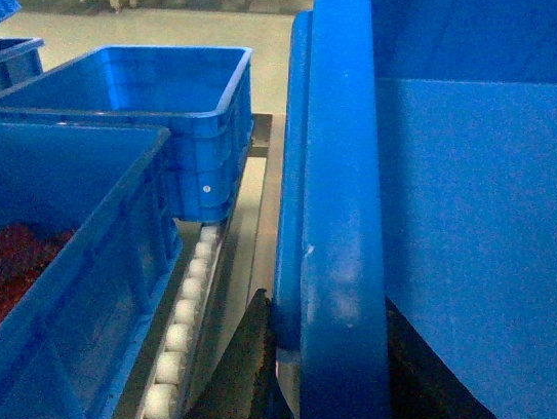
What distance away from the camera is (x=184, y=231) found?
61.1 cm

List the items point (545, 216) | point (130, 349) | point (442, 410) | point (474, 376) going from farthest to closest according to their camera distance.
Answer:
point (130, 349)
point (545, 216)
point (474, 376)
point (442, 410)

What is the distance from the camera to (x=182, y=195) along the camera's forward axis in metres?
0.566

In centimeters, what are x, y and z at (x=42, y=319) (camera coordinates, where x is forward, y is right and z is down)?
(24.9, -14.2, 6.6)

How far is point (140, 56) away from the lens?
2.883 ft

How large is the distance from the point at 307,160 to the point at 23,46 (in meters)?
0.949

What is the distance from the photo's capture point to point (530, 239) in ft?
0.814

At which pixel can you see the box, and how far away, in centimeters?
(481,241), 24.9 centimeters

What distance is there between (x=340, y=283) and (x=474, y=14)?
0.270m

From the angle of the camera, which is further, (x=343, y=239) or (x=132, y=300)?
(x=132, y=300)

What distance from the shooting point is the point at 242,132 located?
30.68 inches

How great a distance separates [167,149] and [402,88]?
1.018ft

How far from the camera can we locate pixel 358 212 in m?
0.082

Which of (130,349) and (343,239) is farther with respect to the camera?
(130,349)

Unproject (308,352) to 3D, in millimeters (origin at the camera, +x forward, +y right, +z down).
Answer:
(75, 5, 26)

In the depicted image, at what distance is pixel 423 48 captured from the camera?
28.7 centimetres

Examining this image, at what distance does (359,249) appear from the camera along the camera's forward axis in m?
0.078

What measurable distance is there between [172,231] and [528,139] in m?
0.388
